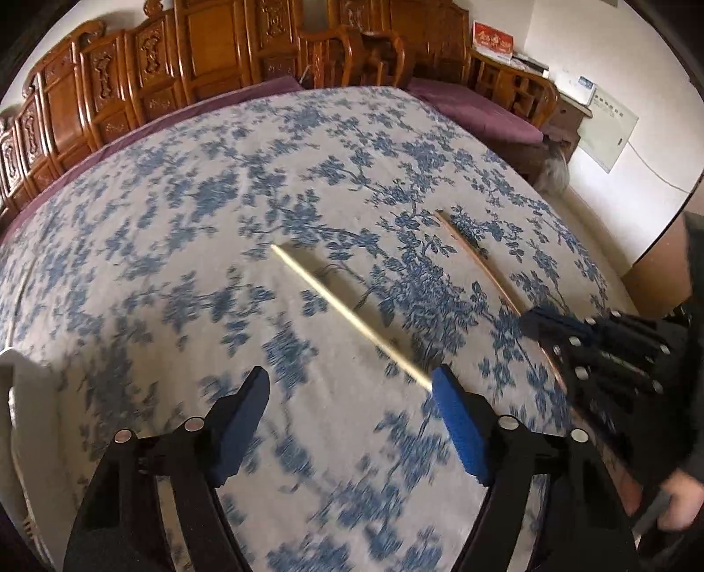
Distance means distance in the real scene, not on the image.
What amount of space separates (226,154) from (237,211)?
12.0cm

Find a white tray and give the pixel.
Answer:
(2, 401)

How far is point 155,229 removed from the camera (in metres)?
0.197

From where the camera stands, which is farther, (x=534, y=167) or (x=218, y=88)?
(x=534, y=167)

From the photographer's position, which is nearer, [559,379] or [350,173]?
[559,379]

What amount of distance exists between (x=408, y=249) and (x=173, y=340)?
176mm

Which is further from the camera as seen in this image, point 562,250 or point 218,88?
point 218,88

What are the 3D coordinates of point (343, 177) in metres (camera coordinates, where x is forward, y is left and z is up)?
(0.235, 0.007, 0.114)

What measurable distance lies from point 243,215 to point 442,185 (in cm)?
19.0

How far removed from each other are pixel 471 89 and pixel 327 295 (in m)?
1.396

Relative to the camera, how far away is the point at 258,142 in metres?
0.272

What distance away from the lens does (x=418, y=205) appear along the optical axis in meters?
0.221

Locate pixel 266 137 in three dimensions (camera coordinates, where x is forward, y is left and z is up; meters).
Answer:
(0.280, 0.105, 0.201)

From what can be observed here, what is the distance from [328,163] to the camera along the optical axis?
0.249 meters

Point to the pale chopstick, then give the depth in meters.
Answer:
(348, 315), 0.162 meters

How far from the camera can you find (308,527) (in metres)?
0.101

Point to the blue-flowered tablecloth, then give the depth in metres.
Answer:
[220,220], 0.202 metres

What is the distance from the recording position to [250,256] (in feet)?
0.602

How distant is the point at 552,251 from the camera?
21.0 cm

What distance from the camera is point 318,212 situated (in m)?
0.209
